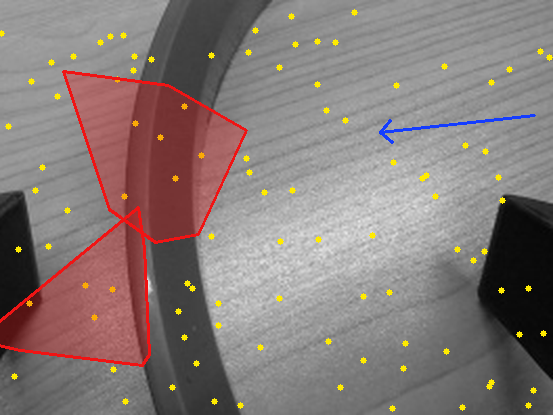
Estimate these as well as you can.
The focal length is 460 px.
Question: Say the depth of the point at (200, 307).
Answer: 7.5 cm

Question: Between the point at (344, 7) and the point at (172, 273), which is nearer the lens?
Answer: The point at (172, 273)

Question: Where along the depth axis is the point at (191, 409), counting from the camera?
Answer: 6.6 cm

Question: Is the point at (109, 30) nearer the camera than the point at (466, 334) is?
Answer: No

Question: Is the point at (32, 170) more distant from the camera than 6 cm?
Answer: Yes

